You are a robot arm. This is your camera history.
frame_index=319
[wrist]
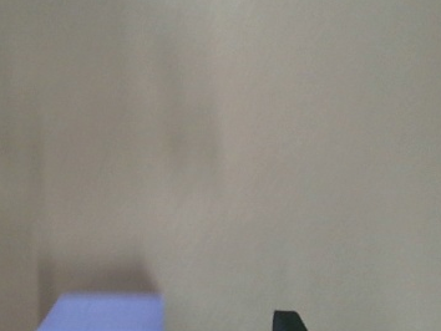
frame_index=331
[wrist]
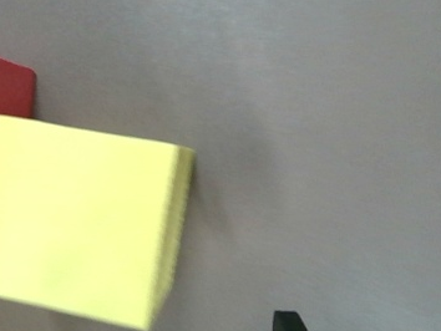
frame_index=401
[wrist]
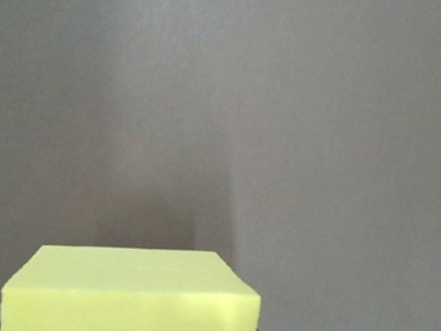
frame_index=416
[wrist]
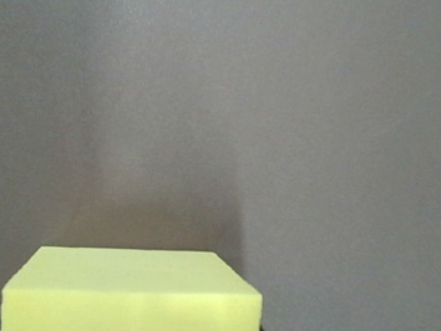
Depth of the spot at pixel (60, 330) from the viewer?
10.2 centimetres.

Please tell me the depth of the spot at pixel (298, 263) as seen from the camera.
18.7 centimetres.

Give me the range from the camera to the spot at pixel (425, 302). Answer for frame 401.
21.3 centimetres.

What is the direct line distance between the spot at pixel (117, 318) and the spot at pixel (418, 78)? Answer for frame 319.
21.1 centimetres.

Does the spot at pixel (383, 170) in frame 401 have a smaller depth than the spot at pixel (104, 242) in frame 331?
No.

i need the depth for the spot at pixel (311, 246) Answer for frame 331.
21.3 centimetres.

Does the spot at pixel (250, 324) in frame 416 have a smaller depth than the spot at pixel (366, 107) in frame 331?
Yes.

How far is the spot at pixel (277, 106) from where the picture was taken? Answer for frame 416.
18.6 centimetres.

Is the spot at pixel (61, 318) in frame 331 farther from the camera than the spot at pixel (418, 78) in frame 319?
No.

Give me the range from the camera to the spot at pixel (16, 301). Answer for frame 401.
10.2 centimetres.

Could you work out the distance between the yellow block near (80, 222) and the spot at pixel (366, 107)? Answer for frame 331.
12.8 centimetres.

